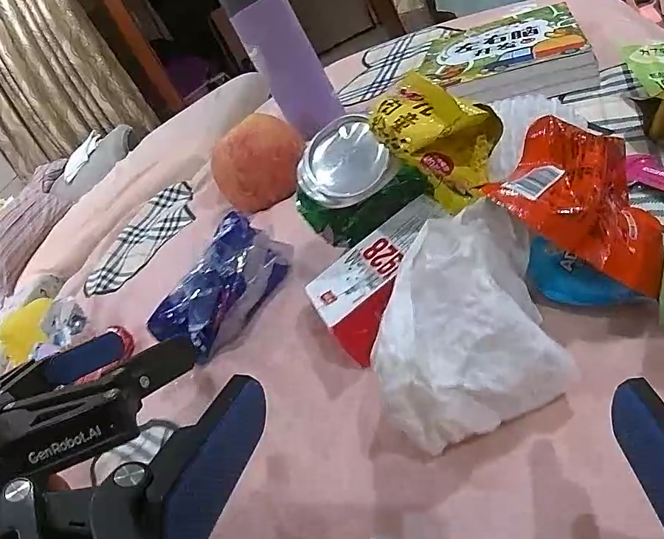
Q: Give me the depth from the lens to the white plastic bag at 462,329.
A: The range from the camera to the white plastic bag at 462,329 is 5.4 in.
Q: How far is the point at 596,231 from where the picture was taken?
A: From where the picture was taken, the point at 596,231 is about 6.0 in away.
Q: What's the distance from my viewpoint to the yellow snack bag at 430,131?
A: The yellow snack bag at 430,131 sits 7.0 in from the camera.
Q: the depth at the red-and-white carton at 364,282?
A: Seen from the camera, the red-and-white carton at 364,282 lies at a depth of 8.7 in.
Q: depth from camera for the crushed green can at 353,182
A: Relative to the camera, the crushed green can at 353,182 sits at a depth of 8.7 in.
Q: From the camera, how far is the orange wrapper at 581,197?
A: From the lens, the orange wrapper at 581,197 is about 6.0 in away.
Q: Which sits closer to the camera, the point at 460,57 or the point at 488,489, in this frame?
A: Comparing the point at 460,57 and the point at 488,489, the smaller distance from the camera belongs to the point at 488,489.
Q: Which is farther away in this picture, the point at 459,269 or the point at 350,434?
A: Between the point at 350,434 and the point at 459,269, the one that lies farther from the camera is the point at 350,434.
